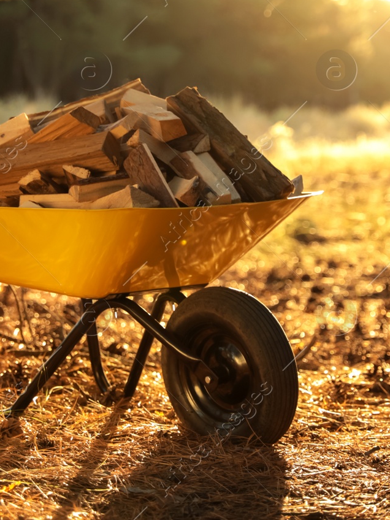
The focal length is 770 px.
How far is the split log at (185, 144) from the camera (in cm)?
243.8
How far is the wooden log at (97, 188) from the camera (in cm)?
232.0
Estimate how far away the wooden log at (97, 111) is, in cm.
248.2
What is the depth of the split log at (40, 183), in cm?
244.7
